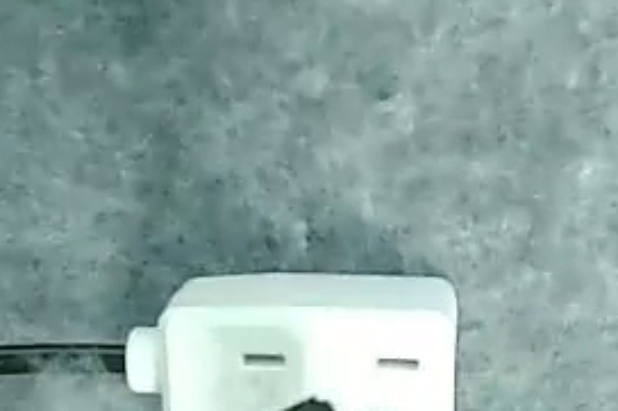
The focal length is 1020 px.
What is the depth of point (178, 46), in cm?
17.1
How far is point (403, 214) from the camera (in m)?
0.18
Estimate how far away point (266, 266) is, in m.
0.18
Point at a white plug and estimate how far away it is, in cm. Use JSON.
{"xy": [244, 346], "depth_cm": 16.6}
